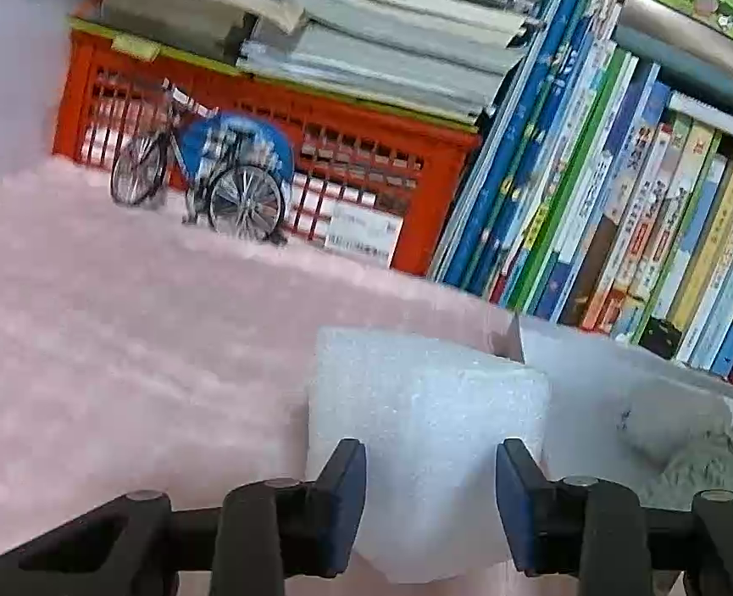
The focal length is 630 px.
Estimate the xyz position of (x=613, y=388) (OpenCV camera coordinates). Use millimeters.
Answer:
(183, 68, 441)

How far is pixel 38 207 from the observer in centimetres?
44.4

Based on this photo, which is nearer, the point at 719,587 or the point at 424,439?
the point at 719,587

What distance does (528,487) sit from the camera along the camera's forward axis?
4.21 inches

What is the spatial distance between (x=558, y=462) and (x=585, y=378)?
0.448 ft

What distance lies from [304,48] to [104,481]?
0.373 meters

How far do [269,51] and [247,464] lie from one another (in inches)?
13.39

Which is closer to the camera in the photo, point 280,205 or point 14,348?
point 14,348

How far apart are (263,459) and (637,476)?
0.208 metres

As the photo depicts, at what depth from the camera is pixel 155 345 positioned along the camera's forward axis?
325 mm

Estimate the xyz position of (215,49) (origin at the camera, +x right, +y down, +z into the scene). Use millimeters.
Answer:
(-129, -205, 489)

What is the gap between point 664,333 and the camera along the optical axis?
23.01 inches

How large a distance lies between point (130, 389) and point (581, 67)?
42.1cm

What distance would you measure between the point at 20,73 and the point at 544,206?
1.545 feet

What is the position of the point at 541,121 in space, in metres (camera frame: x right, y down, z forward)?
(0.144, -0.148, 0.500)

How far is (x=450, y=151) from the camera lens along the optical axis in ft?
1.610

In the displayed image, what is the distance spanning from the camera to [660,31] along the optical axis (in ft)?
1.615

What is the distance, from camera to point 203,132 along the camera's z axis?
50.7 centimetres

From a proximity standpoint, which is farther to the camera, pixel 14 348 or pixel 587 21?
pixel 587 21

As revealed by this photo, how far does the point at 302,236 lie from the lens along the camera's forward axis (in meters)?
0.534

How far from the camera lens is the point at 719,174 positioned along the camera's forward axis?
53.2 centimetres

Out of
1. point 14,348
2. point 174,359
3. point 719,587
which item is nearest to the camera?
point 719,587

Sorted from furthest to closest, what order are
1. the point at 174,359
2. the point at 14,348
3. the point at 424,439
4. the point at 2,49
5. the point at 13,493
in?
the point at 2,49 → the point at 174,359 → the point at 14,348 → the point at 13,493 → the point at 424,439
